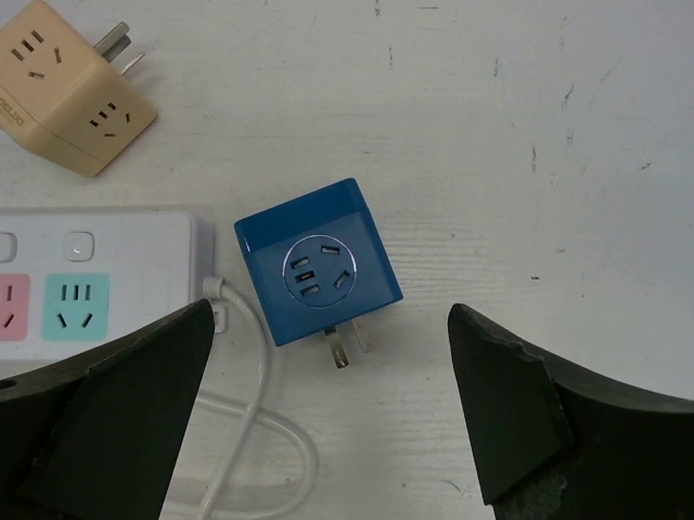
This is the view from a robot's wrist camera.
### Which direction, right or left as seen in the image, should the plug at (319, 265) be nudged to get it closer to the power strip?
left

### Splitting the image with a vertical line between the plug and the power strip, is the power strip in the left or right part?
left

